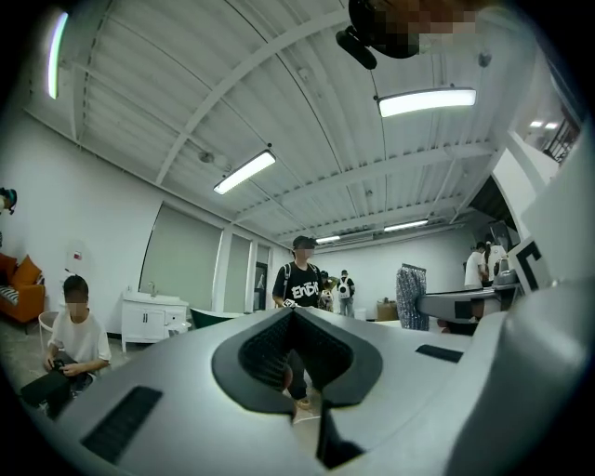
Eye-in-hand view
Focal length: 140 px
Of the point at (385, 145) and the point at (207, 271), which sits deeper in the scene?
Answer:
the point at (207, 271)
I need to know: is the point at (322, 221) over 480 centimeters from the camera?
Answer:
no
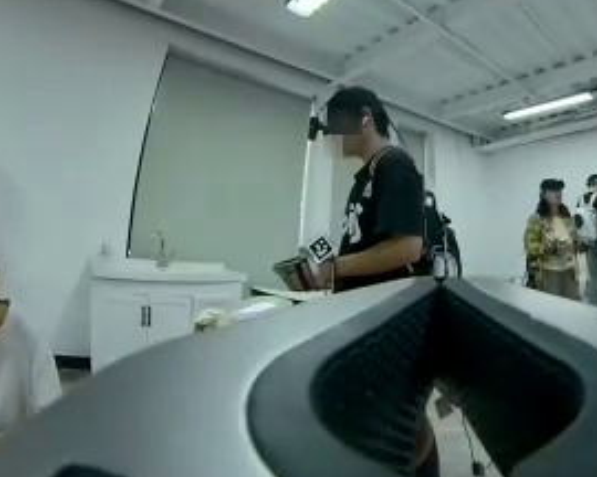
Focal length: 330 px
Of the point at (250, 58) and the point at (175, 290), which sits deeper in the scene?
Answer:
the point at (250, 58)
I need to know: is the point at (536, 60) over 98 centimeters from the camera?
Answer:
yes
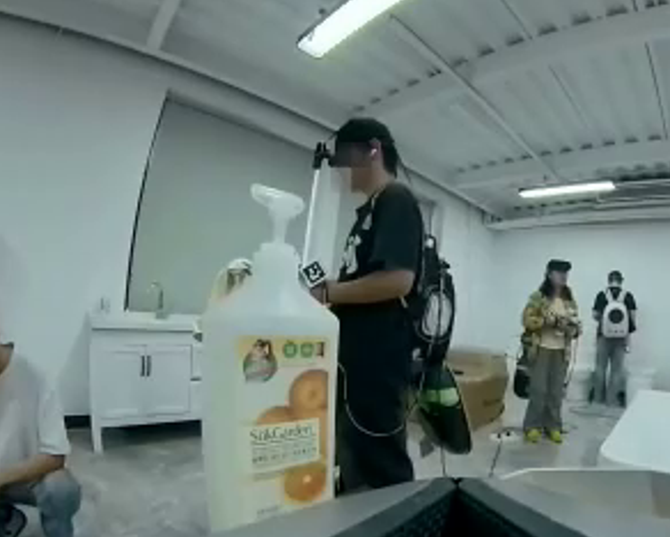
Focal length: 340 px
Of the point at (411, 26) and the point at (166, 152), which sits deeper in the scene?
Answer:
the point at (166, 152)
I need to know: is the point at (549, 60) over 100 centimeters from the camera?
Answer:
yes
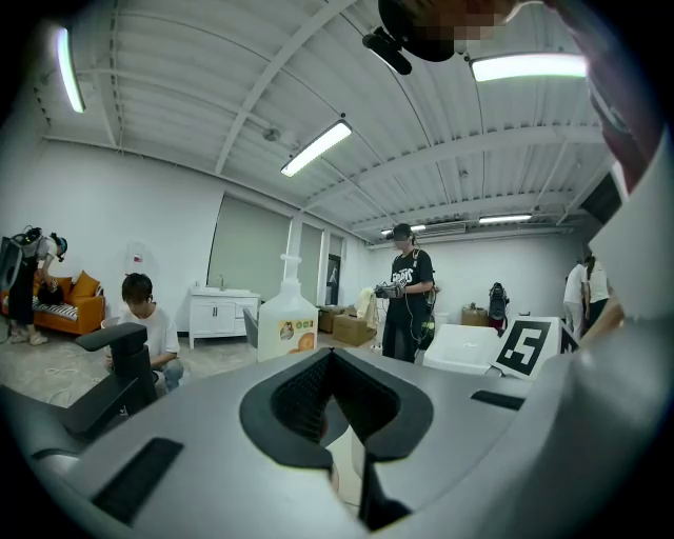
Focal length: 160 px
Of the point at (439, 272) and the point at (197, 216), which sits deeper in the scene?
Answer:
the point at (439, 272)
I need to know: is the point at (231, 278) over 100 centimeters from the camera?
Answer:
yes
